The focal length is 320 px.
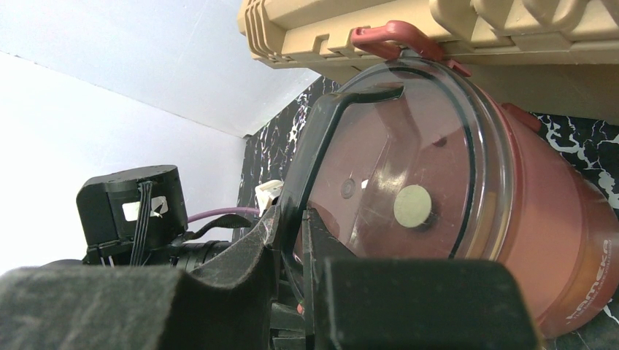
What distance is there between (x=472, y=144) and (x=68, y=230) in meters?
0.742

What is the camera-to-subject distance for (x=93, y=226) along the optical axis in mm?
222

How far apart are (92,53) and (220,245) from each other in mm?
614

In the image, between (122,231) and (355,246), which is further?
(122,231)

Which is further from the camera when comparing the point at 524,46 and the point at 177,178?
the point at 177,178

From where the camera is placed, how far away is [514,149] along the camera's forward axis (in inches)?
5.17

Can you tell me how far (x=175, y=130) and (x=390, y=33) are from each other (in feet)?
2.533

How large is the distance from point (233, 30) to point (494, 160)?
1.803 ft

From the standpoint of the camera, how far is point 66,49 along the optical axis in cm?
63.8

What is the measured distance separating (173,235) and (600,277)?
0.283m

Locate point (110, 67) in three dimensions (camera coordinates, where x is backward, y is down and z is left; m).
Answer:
(-0.677, -0.240, 0.432)

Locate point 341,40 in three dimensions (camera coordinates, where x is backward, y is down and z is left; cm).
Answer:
(-21.2, -9.3, -2.1)

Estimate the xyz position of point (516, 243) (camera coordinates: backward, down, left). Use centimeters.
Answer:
(-13.2, 2.7, -8.7)

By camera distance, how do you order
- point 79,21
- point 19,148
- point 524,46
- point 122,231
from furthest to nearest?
point 19,148 → point 79,21 → point 122,231 → point 524,46

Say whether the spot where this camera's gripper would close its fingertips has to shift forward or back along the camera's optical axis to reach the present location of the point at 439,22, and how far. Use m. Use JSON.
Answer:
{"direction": "back", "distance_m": 0.022}

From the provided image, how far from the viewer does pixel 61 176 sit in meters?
0.641

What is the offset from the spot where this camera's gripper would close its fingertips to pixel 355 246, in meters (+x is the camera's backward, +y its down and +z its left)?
(-0.017, 0.018, -0.032)

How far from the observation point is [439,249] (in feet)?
0.457

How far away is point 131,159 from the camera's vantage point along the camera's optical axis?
2.391ft

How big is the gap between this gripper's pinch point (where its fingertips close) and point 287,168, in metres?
0.484

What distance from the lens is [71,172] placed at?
65.2cm

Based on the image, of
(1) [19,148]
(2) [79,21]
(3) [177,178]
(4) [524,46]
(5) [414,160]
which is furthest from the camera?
(1) [19,148]

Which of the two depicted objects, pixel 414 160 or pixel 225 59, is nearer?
pixel 414 160

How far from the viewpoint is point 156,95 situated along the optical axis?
0.758 m

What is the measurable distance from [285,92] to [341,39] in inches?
20.23

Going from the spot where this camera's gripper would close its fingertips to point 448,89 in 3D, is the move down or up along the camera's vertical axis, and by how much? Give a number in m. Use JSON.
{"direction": "up", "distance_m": 0.057}

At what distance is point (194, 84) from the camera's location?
71.0cm
